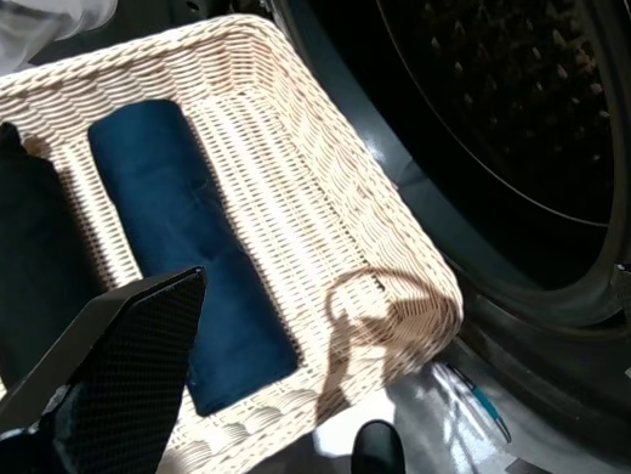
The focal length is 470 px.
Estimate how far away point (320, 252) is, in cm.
40.3
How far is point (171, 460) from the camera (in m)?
0.313
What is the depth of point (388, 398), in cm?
64.4
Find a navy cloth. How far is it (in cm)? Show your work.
Pixel: (183, 244)
Edge pixels: (132, 105), (251, 392)
Size in pixels = √((251 − 132)² + (392 − 105)²) = 311 px
Real size ≈ 24.4 cm
Distance from the camera = focal length × real size ÷ size in pixels = 470 × 24.4 ÷ 311 = 36.9 cm
